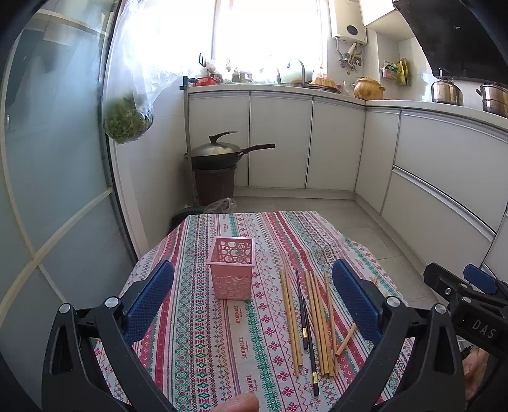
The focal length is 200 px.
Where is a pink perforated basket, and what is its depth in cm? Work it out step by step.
Pixel: (232, 272)
Endpoints: (209, 267), (252, 269)
Size in pixels = sqrt((252 - 209)**2 + (269 - 267)**2) = 43 px
Physical size ~ 6.7 cm
Depth = focal length * physical size / size in pixels = 200 * 6.7 / 43 = 31.2 cm
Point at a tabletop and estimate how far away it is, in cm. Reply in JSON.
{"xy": [203, 349], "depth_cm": 24.3}
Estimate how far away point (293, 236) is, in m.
0.530
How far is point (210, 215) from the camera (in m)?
0.636
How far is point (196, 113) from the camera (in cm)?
111.9
